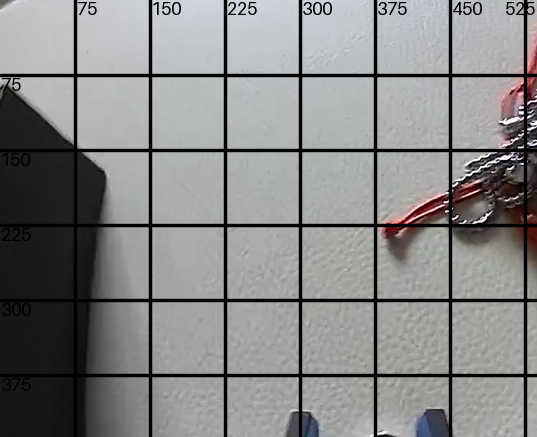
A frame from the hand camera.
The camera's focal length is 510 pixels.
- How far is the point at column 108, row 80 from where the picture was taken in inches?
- 8.0 inches
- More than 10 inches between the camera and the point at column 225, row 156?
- no
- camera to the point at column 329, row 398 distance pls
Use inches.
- 4.8 inches
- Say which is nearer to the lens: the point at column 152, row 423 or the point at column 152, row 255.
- the point at column 152, row 423
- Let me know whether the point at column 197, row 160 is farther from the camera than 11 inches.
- no
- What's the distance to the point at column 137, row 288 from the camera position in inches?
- 6.2 inches
